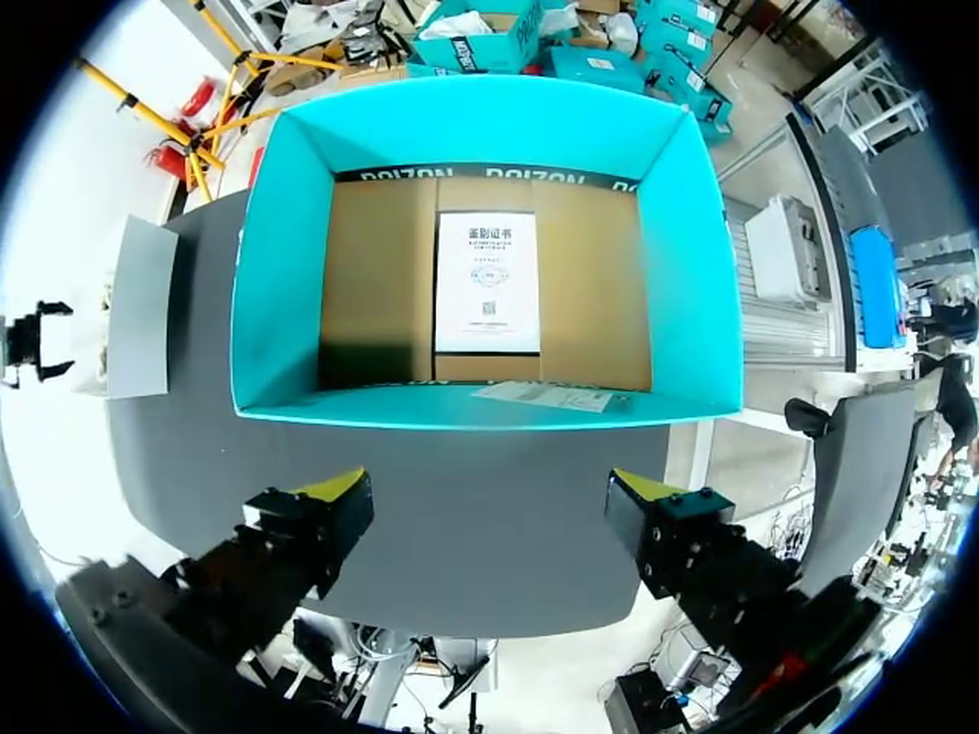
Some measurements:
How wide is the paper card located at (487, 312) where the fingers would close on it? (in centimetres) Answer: 11.1cm
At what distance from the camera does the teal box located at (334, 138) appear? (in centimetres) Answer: 24.6cm
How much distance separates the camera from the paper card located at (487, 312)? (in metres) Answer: 0.346m
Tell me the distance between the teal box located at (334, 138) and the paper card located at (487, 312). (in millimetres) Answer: 263mm
